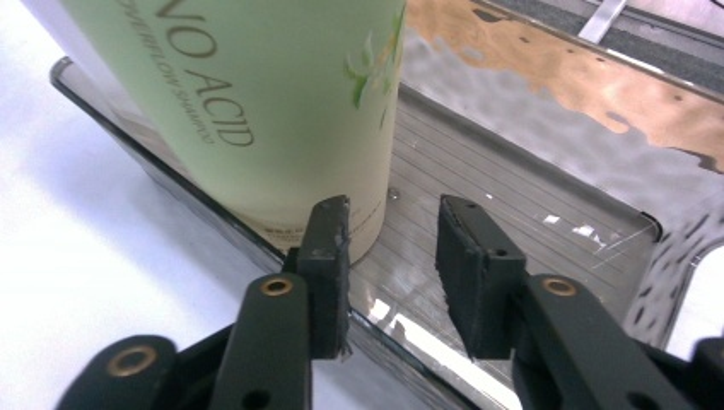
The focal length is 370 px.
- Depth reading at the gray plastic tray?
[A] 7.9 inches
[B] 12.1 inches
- A
